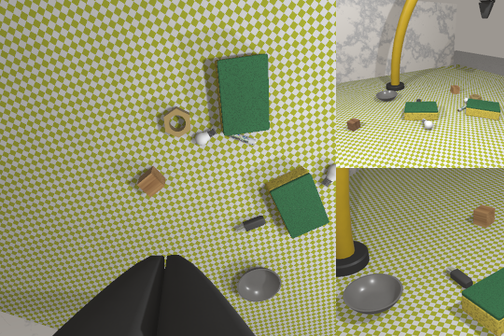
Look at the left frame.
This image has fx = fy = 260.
depth from camera for the plug at (251, 224)
In cm, please. Just the number.
46.1
Which one is more distant from the lens: the spot at pixel (146, 155) or the sponge at (242, 93)?
spot at pixel (146, 155)
Can you tell how far the bulb at (205, 136) is from the camera in cm? Just the number.
39.9
From where this photo was taken, how far away is the battery at (244, 139) in cm? Just the number.
40.4
Pick the farther one: the nut at (176, 130) or the spot at pixel (326, 296).
spot at pixel (326, 296)
Where along the depth axis is the cube at (151, 181), counting from the camera in cm? Just the number.
41.9
